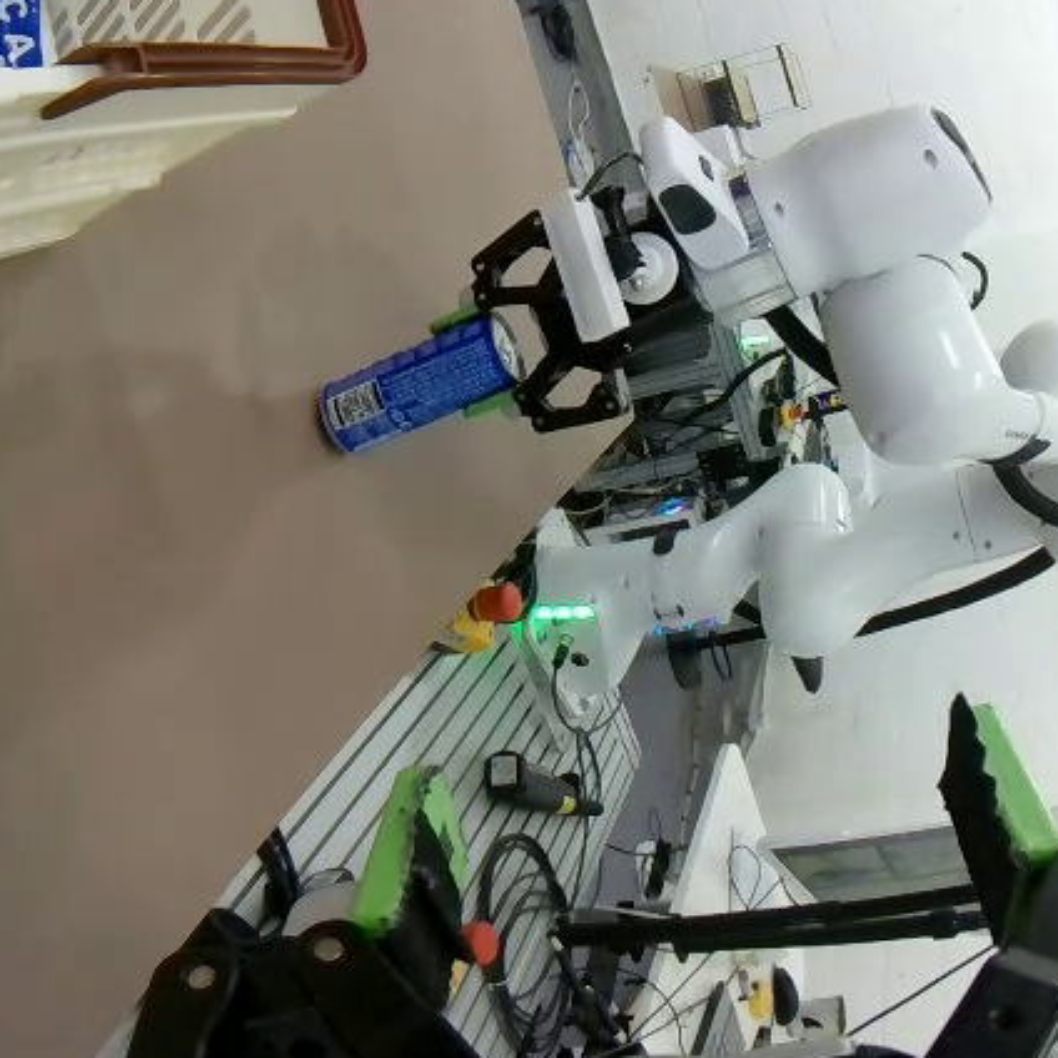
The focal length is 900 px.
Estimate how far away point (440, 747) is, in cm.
87.7
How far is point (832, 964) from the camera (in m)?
2.66
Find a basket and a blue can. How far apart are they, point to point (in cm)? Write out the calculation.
Basket: pixel (163, 86), depth ≈ 22.2 cm
Blue can: pixel (462, 365), depth ≈ 55.0 cm
Gap across the image ≈ 4.6 cm
Depth gap = 55.0 − 22.2 = 32.8 cm
Distance = √(gap across the image² + depth gap²) = √(4.6² + 32.8²) = 33.1 cm
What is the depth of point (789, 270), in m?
0.50
